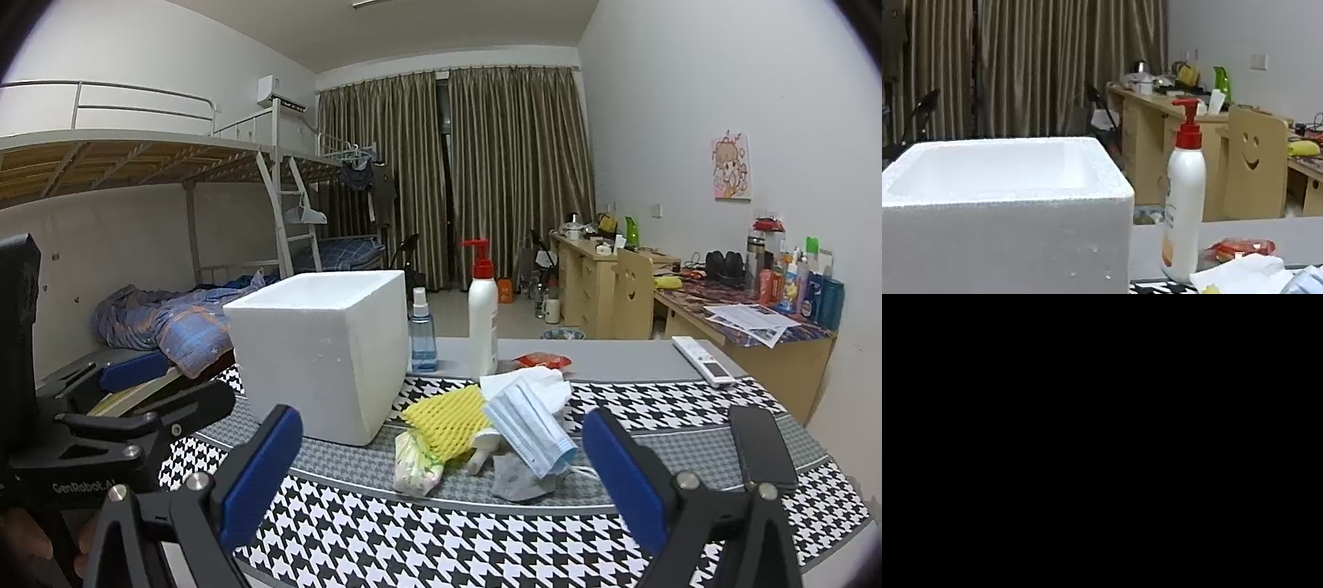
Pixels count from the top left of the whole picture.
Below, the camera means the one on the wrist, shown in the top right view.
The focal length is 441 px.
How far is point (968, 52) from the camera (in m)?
3.458
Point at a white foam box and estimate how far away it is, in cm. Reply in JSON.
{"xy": [998, 264], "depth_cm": 24.7}
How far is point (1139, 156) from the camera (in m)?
2.850
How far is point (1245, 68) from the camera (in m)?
2.513
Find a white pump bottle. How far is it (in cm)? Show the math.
Position in the image: (1184, 200)
Edges: (1178, 281), (1192, 99)
Span in pixels = √((1192 - 1178)² + (281 - 99)²) = 183 px
Physical span ≈ 19.8 cm
Distance = focal length × physical span / span in pixels = 441 × 19.8 / 183 = 47.7 cm
